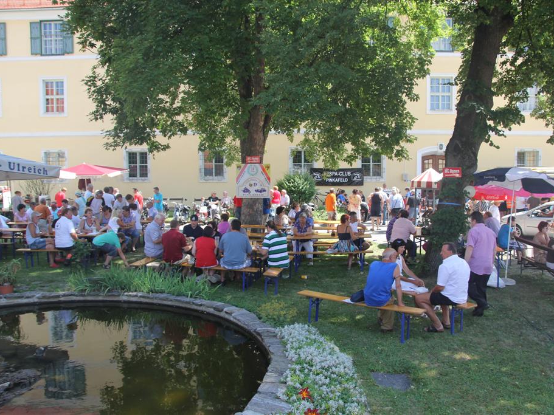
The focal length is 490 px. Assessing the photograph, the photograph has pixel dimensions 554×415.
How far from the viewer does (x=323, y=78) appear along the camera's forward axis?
31.3 ft

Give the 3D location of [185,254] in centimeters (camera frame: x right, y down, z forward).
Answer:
(-195, 101, 1050)

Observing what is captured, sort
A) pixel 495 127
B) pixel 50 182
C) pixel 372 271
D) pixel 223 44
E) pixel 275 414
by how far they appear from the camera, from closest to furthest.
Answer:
1. pixel 275 414
2. pixel 372 271
3. pixel 495 127
4. pixel 223 44
5. pixel 50 182

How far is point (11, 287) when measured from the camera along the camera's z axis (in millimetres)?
8860

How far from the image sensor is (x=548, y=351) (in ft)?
20.4

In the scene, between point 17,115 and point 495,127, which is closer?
point 495,127

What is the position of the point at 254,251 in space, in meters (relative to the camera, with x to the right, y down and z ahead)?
(-0.48, 0.93, 10.48)

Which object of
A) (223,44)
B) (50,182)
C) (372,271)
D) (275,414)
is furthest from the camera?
(50,182)

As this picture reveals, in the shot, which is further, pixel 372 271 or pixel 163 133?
pixel 163 133

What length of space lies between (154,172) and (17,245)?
11.3 metres

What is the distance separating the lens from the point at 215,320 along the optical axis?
785 cm

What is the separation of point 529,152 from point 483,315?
20.2m

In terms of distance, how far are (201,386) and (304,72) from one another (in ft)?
19.9

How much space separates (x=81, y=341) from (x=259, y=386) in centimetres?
311

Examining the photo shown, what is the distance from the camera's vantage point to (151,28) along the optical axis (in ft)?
32.2

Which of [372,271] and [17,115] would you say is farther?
[17,115]

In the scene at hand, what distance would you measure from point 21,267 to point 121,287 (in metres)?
4.06

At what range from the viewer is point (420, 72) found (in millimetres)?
11514

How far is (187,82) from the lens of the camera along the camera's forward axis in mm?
10110

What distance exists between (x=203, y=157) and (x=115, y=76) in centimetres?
1470

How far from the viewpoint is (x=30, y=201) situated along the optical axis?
59.5 ft

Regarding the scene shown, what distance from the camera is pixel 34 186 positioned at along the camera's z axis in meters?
24.2

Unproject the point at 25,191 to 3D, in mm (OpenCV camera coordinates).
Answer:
(-12536, -789, 24751)
